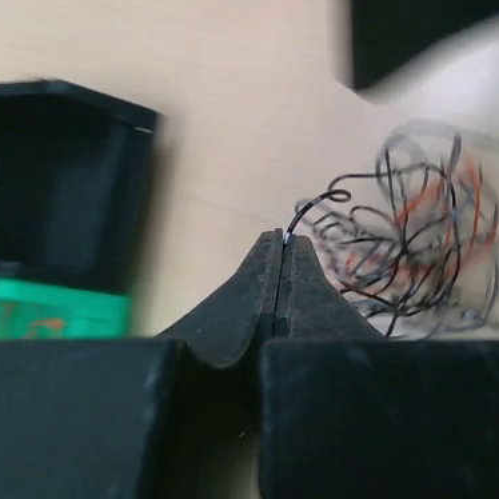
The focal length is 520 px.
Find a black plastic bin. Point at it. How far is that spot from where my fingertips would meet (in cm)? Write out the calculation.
Where the fingertips would meet: at (286, 243), depth ≈ 14.9 cm
Black plastic bin: at (11, 179), depth ≈ 40.6 cm
Ahead = object depth − fingertip depth = 40.6 − 14.9 = 25.7 cm
Right of the fingertips ≈ -22.6 cm
Down from the fingertips ≈ -2.2 cm
Straight-line distance = √(ahead² + right² + down²) = √(25.7² + (-22.6)² + (-2.2)²) = 34.3 cm
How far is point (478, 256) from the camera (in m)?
0.29
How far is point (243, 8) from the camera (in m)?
0.39
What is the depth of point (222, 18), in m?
0.39
